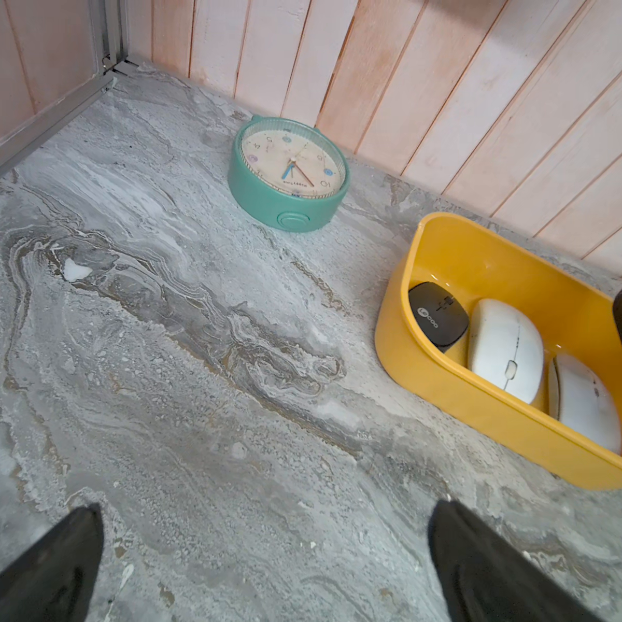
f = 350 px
(1) Would the centre of the photo get closer to the white mouse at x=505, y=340 if the white mouse were nudged slightly leftward?
Solution: yes
(2) To pass between the white mouse and the green clock without going around either, which side of the green clock should the fingers skim past, left or right?
Solution: right
